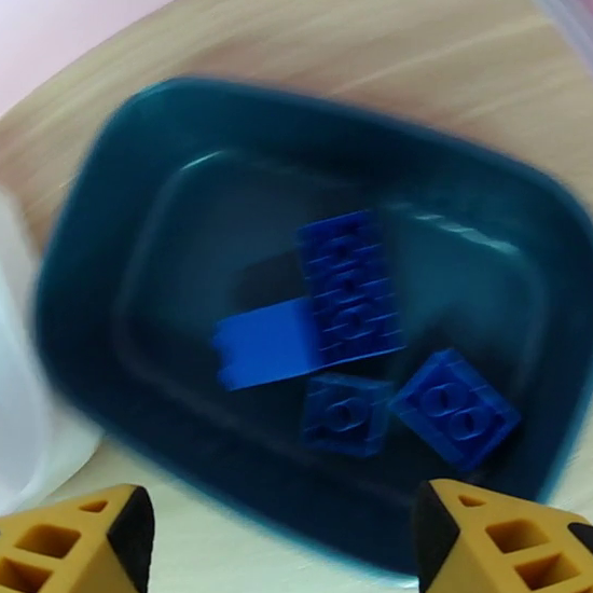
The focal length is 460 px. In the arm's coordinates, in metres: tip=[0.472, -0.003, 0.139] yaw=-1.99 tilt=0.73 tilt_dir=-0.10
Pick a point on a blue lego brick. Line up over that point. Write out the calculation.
Blue lego brick: pixel (445, 402)
Where the gripper would land: (348, 443)
Error right in the picture ~ 0.043 m
Error up in the picture ~ 0.016 m
Picture right, in the arm's axes = (cos(yaw), sin(yaw)) = (cos(-1.99), sin(-1.99)) = (-0.407, -0.913)
Picture up, in the arm's axes = (-sin(yaw), cos(yaw)) = (0.913, -0.407)
Move = error right * picture right + error up * picture up = 0.043 * (-0.407, -0.913) + 0.016 * (0.913, -0.407) = (-0.003, -0.046) m
New position = tip + move = (0.472, -0.003) + (-0.003, -0.046) = (0.469, -0.049) m
Length of the move = sqrt((-0.003)**2 + (-0.046)**2) = 0.046 m
Lined up before moving (within 0.02 m)? 0.046 >= 0.02, so no
